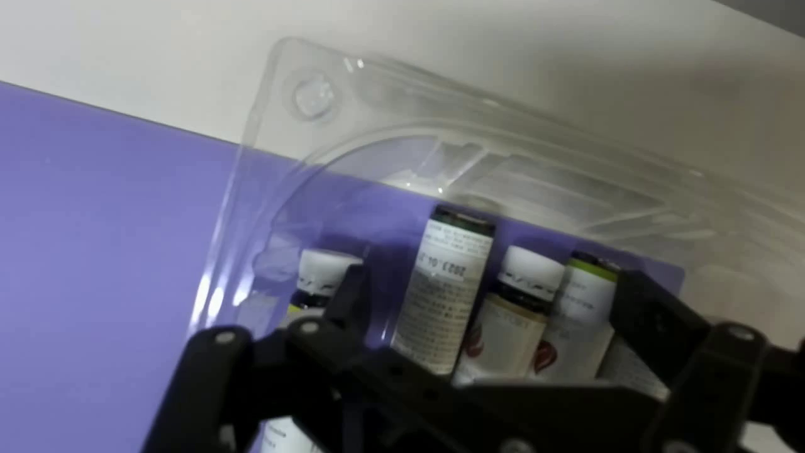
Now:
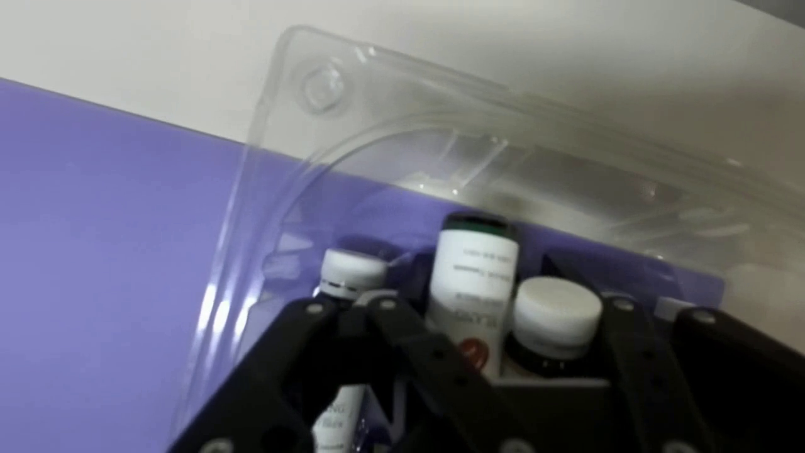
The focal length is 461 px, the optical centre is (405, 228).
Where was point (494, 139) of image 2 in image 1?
[476, 147]
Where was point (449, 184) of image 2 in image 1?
[435, 182]
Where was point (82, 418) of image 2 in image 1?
[78, 408]
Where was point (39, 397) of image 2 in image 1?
[37, 388]
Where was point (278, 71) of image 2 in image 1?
[271, 78]
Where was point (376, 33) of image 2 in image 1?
[365, 42]
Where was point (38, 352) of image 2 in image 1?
[36, 344]
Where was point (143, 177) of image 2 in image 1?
[139, 178]
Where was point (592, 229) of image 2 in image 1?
[567, 231]
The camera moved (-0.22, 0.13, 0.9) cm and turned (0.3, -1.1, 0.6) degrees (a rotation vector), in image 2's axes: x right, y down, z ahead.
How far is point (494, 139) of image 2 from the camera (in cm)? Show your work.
In image 1: (476, 147)
Lens distortion: small
Corrected for the turn = (476, 147) rotated by (-0.3, 1.1, -0.6) degrees = (484, 148)
Parallax in x = 484 - 494 = -10 px
Pixels from centre = 484 - 405 = 79 px
Depth = (focal length * move right - pixels from centre * move ahead) / parallax = (461 * (-0.22) - 79 * 0.9) / (-10) = (-101.42 - 71.1) / (-10) = -172.52 / (-10) = 17.3 cm
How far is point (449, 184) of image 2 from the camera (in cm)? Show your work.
In image 1: (435, 182)
Lens distortion: small
Corrected for the turn = (435, 182) rotated by (-0.3, 1.1, -0.6) degrees = (443, 184)
Parallax in x = 443 - 449 = -6 px, too small to triangulate
Depth by eye ≈ 17.4 cm
